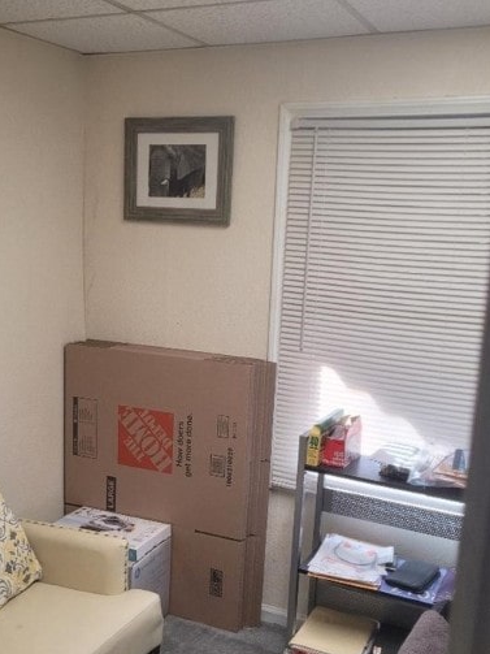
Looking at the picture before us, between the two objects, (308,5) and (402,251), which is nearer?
(308,5)

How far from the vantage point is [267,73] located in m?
2.68

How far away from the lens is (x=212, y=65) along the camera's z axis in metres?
2.76

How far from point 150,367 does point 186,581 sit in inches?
35.6

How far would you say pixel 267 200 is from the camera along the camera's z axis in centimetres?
274

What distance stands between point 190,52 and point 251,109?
33 centimetres

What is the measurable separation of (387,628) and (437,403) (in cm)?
90

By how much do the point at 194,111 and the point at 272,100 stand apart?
32 centimetres

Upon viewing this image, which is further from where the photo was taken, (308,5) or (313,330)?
(313,330)

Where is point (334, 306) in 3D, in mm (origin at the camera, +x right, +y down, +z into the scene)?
(336, -75, 2700)

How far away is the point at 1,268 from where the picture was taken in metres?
2.60

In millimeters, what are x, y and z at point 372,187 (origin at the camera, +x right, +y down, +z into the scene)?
(450, -489, 2595)

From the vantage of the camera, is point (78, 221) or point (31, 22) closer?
point (31, 22)

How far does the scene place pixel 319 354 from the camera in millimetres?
2742

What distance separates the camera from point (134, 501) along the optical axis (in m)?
2.87

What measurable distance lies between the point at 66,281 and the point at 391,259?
4.36 ft

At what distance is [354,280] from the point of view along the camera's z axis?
8.73 ft

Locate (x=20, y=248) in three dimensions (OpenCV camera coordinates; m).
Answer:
(-0.86, -0.30, 2.69)

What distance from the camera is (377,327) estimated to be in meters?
2.63

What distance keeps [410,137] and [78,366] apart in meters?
1.55

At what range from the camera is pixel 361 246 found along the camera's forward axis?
8.65ft
